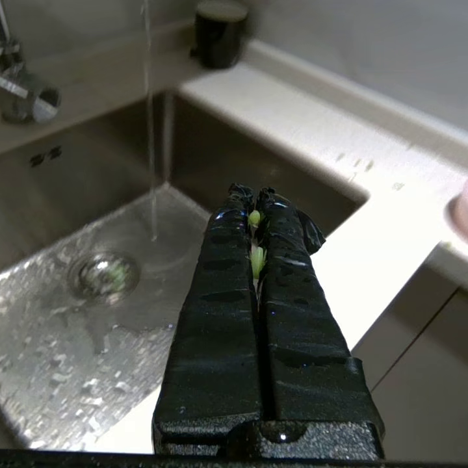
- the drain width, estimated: 112mm
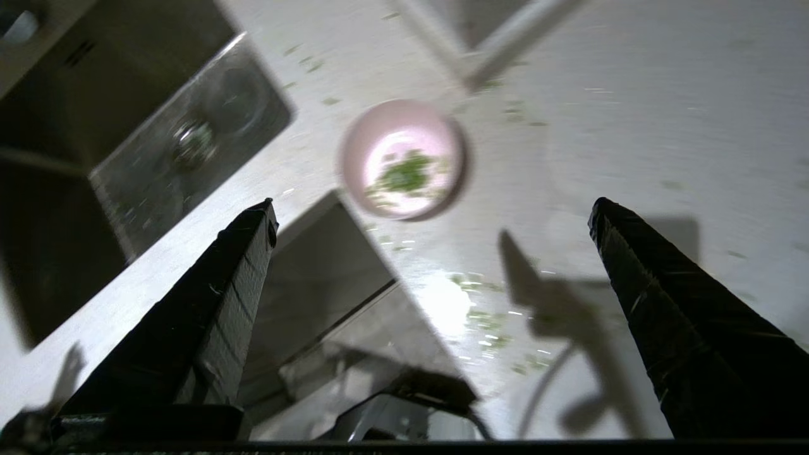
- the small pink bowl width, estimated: 127mm
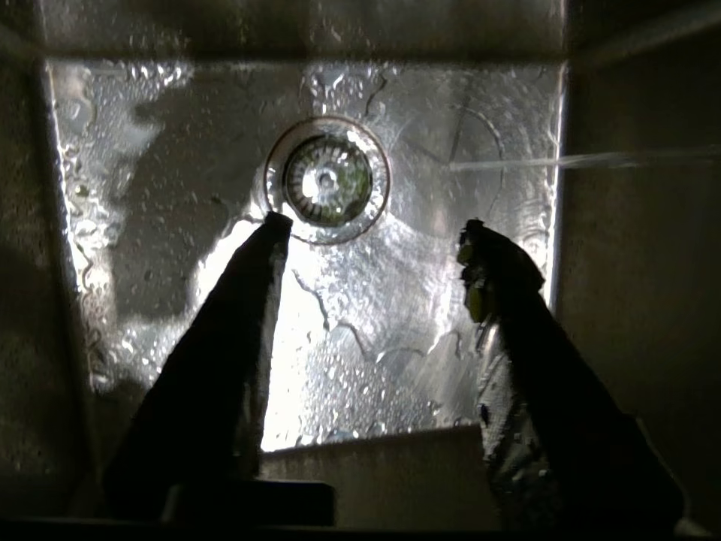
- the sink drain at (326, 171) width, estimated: 118mm
